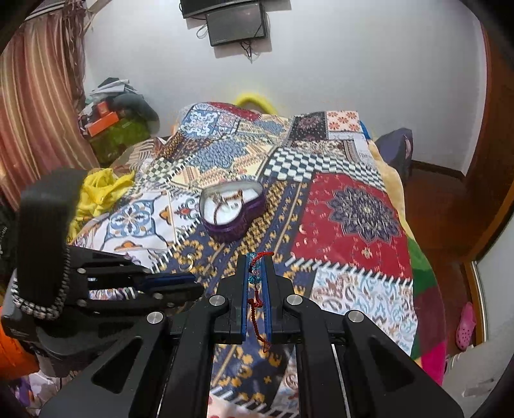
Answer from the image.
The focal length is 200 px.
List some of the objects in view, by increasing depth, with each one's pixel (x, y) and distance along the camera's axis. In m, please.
patchwork bedspread: [333, 223], 0.239 m
purple heart-shaped box: [235, 230], 0.248 m
brown bracelet: [221, 201], 0.293 m
yellow cloth: [391, 178], 0.391 m
yellow cloth: [100, 190], 0.566 m
dark backpack: [395, 147], 0.994 m
orange box: [102, 108], 1.083 m
orange box: [95, 127], 1.120 m

